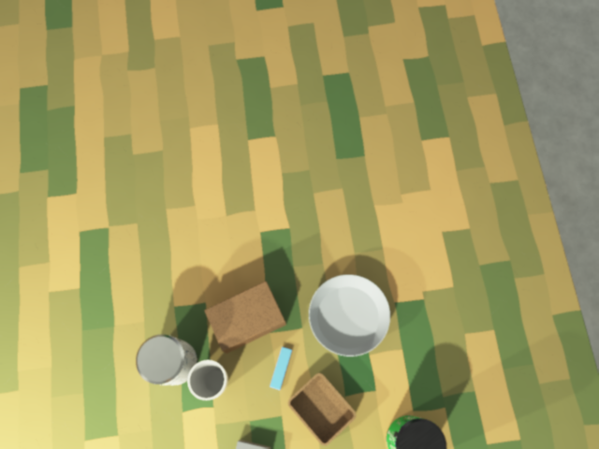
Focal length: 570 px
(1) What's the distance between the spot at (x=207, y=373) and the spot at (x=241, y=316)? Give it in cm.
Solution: 11.9 cm
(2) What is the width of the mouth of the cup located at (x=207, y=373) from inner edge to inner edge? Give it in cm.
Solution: 5.4 cm
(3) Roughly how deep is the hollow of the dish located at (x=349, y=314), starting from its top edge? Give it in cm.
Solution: 3.1 cm
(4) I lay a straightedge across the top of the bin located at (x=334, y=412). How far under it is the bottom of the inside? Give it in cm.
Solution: 2.9 cm
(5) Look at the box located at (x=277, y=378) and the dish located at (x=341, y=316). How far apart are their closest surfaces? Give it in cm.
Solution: 5.0 cm
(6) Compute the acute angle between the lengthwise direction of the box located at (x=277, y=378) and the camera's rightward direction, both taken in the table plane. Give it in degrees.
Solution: 73 deg
